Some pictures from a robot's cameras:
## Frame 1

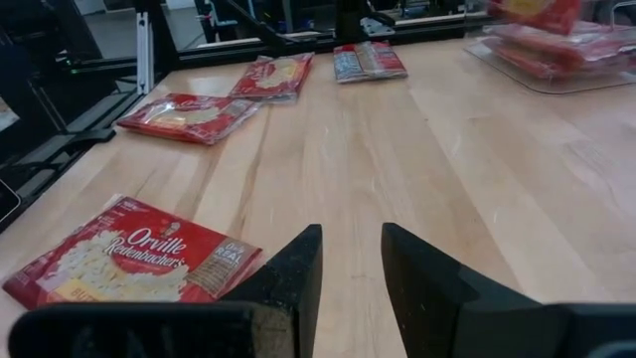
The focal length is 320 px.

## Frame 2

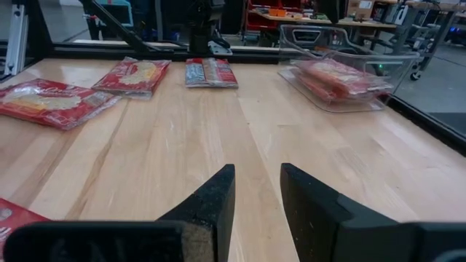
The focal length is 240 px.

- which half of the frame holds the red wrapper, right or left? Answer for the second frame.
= left
